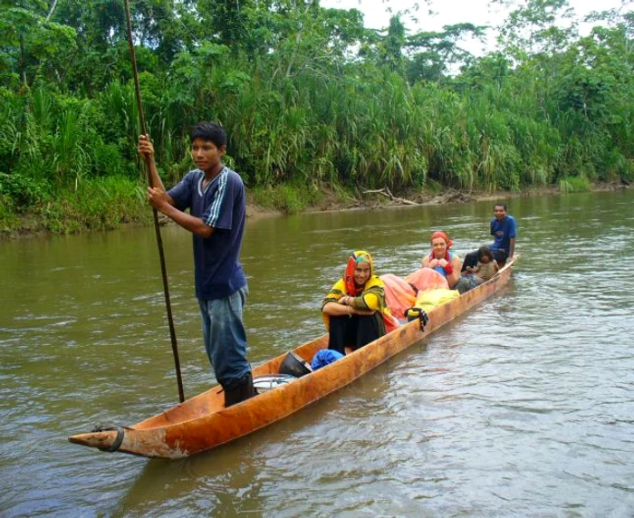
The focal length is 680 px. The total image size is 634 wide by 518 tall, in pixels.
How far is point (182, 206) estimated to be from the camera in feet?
12.3

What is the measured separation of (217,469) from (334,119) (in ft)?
62.9

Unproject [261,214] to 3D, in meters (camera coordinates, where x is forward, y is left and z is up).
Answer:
(20.06, 1.64, 1.32)

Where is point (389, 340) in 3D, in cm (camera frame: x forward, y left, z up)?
(556, -59, -67)

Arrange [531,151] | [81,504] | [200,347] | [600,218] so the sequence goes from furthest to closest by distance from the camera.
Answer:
[531,151] → [600,218] → [200,347] → [81,504]

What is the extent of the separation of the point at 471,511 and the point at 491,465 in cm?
52

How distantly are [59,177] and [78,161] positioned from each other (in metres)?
0.65

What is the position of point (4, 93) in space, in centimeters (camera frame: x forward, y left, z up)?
(1661, 765, 404)

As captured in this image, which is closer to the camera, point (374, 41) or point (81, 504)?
point (81, 504)

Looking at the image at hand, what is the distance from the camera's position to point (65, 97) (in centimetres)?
1828

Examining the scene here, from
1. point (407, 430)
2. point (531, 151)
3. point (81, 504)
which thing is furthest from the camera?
point (531, 151)

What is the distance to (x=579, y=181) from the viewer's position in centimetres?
2870

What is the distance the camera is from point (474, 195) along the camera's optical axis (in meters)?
25.2

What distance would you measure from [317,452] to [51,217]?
45.0 feet

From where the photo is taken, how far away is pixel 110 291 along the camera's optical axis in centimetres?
897

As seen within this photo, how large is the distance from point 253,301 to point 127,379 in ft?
10.1

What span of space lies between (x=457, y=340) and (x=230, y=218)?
341 centimetres

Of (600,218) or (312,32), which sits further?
(312,32)

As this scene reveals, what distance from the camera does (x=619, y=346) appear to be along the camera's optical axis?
5645 mm

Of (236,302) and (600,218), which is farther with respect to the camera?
(600,218)

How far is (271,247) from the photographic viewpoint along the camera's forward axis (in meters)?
13.0

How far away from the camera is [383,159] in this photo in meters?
22.5

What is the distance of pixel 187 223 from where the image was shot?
3.35 meters
